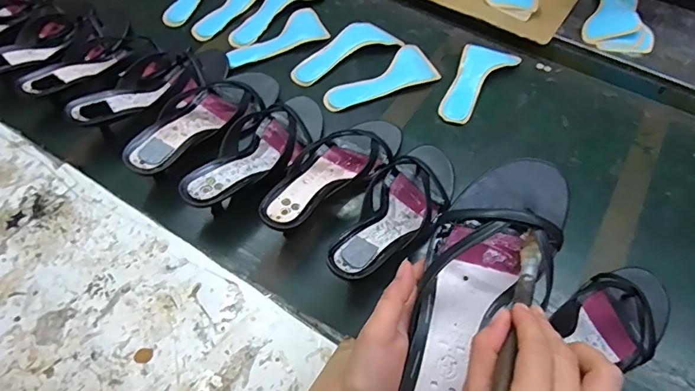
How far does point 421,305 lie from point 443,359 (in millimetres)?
43

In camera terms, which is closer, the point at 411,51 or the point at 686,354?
the point at 686,354

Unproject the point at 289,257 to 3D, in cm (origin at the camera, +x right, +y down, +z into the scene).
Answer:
(-7.1, 7.7, 57.5)

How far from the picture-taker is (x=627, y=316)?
0.523 metres

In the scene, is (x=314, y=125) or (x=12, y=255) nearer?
(x=12, y=255)

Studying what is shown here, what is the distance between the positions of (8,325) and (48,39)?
50.6 centimetres

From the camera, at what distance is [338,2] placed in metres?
0.882

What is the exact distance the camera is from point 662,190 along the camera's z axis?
0.638 m

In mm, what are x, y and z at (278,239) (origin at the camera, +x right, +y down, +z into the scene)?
(-86, 55, 582)

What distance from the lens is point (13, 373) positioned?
0.466 m

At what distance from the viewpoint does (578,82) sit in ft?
2.520

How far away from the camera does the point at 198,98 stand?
0.679 m

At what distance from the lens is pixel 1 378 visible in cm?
46.2

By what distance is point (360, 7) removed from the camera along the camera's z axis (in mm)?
870

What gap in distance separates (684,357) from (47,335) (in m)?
0.686

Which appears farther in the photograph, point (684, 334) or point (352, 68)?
point (352, 68)

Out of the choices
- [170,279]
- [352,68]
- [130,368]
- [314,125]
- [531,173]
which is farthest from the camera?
[352,68]

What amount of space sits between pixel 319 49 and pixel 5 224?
20.18 inches

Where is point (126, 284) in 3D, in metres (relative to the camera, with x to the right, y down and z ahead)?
(-0.245, 0.099, 0.518)

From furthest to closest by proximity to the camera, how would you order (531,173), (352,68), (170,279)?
1. (352,68)
2. (170,279)
3. (531,173)

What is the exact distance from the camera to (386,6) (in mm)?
884

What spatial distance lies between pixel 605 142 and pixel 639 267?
0.210 m

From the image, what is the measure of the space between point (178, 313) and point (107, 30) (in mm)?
557
